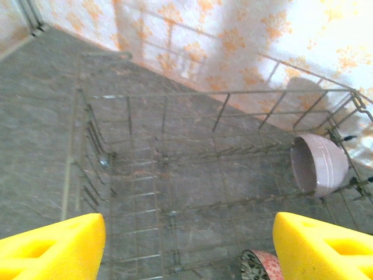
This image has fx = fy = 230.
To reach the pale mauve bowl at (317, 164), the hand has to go right.
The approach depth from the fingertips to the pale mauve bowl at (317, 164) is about 232 millimeters.
